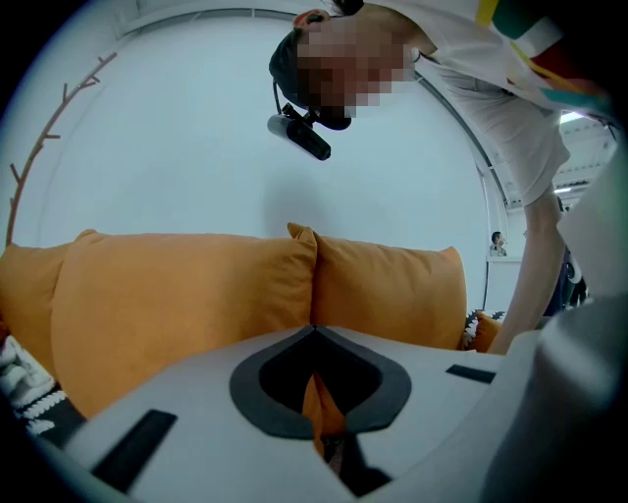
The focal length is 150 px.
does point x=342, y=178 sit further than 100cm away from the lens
No
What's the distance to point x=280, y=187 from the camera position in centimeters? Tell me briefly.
The camera sees point x=280, y=187 at a depth of 35.9cm.
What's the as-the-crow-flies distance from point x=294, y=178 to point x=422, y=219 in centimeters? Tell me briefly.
The distance from point x=294, y=178 to point x=422, y=219 is 52.4cm.
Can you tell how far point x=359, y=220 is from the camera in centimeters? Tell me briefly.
The camera is separated from point x=359, y=220 by 42.9cm.
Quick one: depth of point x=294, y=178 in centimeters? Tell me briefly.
The depth of point x=294, y=178 is 37.2cm.
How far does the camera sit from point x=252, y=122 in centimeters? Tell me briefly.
In this image, the depth of point x=252, y=122 is roughly 33.2cm.
